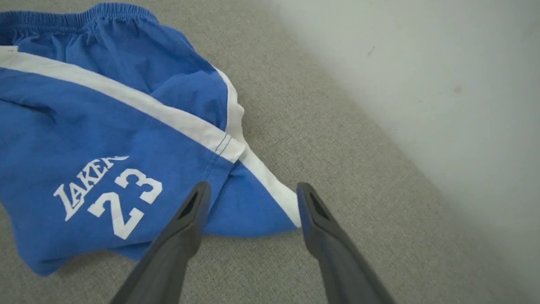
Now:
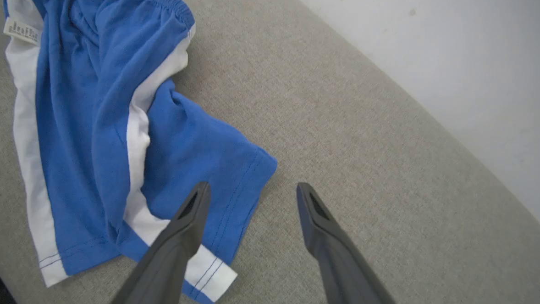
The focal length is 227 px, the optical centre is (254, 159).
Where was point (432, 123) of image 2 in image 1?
[471, 252]
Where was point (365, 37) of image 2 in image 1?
[395, 103]
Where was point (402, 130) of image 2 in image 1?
[429, 277]
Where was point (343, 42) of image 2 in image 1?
[363, 131]
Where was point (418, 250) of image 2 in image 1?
out of view
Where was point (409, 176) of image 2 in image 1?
out of view
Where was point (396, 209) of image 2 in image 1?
out of view
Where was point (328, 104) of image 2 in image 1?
hidden
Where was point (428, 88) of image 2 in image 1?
[470, 178]
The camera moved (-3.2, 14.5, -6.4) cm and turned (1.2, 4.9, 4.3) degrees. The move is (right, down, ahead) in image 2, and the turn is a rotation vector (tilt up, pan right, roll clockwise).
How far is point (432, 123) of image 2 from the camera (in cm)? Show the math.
Match in image 1: (471, 252)
Lens distortion: too large to triangulate
Estimated depth ≈ 32.5 cm
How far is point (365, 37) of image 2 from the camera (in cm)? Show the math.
Match in image 1: (395, 103)
Lens distortion: small
Without the rotation = (395, 103) rotated by (-1.2, -4.9, -4.3) degrees = (365, 101)
Shift in y = 101 - 37 = 64 px
Pixels from centre = 101 - 159 = -58 px
Depth = (focal length * move down - pixels from centre * move ahead) / shift = (227 * 14.5 - (-58) * (-6.4)) / 64 = (3291.5 - 371.2) / 64 = 2920.3 / 64 = 45.6 cm
